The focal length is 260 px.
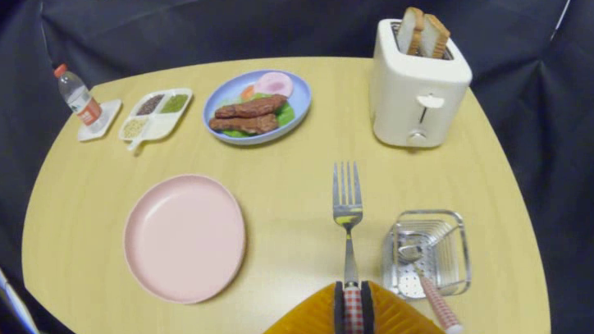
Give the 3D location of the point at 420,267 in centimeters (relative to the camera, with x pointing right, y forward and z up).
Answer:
(15.1, 28.9, -15.1)

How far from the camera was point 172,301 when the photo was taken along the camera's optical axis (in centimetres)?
27.5

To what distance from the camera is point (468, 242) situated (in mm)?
298

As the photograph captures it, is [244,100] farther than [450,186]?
Yes

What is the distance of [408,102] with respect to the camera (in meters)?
0.332

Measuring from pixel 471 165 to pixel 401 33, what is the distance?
294 mm

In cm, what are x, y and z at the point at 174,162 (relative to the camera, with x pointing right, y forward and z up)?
(-23.4, 45.9, 1.0)

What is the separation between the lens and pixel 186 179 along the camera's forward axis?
1.301ft

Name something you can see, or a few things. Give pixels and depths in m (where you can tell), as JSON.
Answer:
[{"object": "wire cutlery holder", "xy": [427, 253]}, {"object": "fork", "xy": [347, 215], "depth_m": 0.180}, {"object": "pink plate", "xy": [185, 238], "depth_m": 0.354}, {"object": "wooden table", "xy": [288, 141], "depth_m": 0.461}]

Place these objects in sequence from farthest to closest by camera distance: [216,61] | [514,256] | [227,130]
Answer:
1. [216,61]
2. [227,130]
3. [514,256]

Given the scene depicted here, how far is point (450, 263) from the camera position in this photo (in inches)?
11.12

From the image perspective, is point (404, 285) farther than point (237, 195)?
No

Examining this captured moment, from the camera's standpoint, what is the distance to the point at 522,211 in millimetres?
308

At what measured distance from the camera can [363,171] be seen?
403 millimetres

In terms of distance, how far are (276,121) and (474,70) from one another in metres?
0.698

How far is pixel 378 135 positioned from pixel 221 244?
314mm

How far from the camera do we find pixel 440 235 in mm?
305

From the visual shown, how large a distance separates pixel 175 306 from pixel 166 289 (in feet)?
0.098
